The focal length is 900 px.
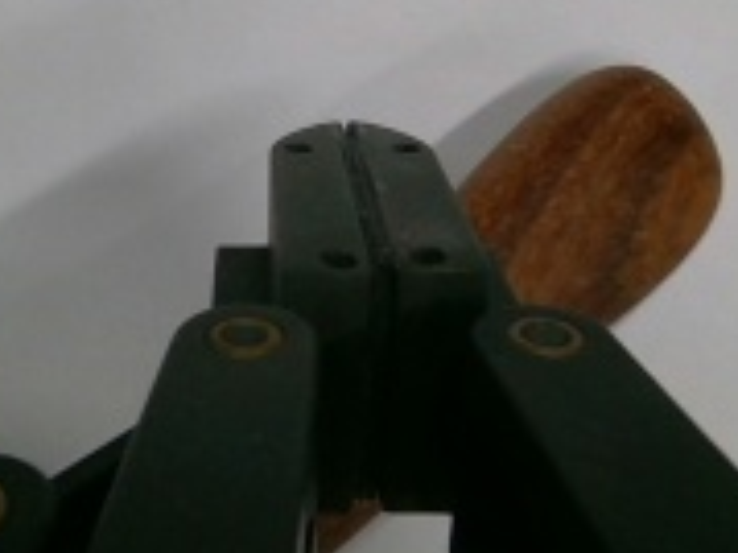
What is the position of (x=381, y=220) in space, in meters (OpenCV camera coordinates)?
(0.001, -0.006, 0.089)

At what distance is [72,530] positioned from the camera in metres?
0.06

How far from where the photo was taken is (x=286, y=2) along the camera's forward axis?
13.2 centimetres

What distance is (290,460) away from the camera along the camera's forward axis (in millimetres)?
62

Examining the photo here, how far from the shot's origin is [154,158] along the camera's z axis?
12.5cm

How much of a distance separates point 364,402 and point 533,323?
1.7cm

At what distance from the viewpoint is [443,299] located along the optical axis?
0.08 meters

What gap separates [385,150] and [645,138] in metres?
0.04

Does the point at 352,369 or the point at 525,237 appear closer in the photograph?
the point at 352,369

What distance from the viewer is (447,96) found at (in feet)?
0.46

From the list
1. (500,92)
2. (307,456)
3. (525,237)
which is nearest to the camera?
(307,456)

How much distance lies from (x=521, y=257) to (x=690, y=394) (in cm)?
5.2

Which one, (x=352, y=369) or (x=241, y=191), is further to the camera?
(x=241, y=191)

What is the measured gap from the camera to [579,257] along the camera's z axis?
0.12 m

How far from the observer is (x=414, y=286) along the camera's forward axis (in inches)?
3.19

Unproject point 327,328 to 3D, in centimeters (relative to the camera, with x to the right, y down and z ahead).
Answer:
(-0.4, 0.5, 8.2)

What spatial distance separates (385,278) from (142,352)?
52mm

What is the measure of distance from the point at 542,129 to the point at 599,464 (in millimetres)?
68

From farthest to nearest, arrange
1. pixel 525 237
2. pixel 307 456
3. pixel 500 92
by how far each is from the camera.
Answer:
pixel 500 92 → pixel 525 237 → pixel 307 456

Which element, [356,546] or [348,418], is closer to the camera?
[348,418]

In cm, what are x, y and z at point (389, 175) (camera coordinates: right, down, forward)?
(0.2, -1.1, 9.7)

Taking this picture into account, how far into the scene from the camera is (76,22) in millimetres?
122
